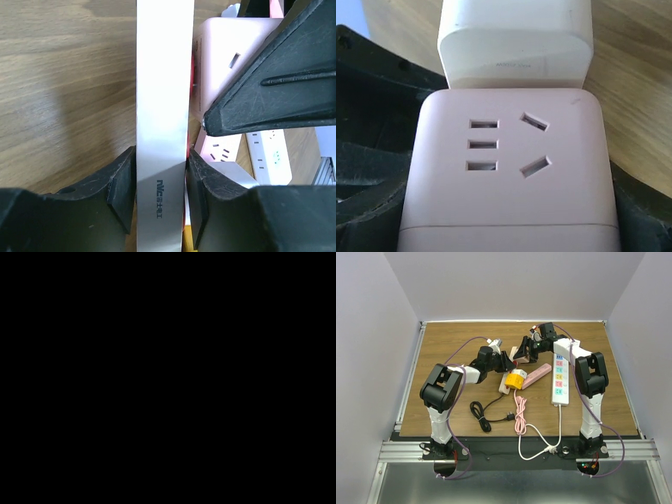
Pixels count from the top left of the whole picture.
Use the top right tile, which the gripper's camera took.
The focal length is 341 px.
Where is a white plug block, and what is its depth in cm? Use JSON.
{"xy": [514, 21], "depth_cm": 9.9}
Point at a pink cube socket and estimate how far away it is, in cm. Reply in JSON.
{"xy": [510, 194], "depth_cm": 9.0}
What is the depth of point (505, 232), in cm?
8.4
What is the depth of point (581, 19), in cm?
10.2
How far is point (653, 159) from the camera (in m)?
0.193
